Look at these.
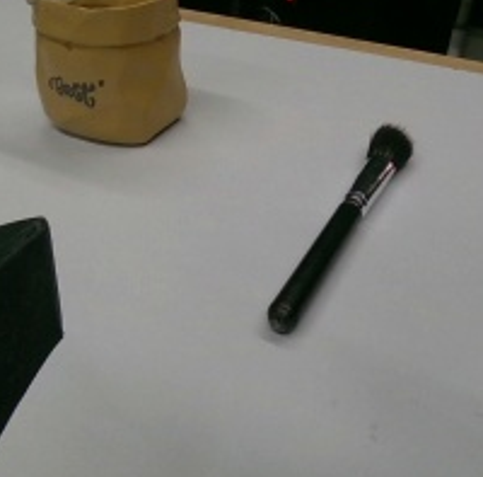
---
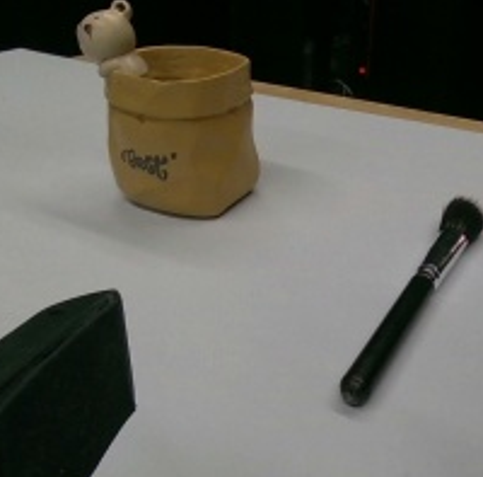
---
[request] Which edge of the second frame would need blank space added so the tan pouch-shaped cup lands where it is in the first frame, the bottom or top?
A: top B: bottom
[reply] B: bottom
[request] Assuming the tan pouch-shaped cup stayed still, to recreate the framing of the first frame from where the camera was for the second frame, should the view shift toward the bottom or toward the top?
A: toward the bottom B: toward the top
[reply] A: toward the bottom
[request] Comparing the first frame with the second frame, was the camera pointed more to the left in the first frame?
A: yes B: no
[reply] B: no
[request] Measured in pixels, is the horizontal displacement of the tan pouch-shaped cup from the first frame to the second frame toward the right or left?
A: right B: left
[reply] A: right
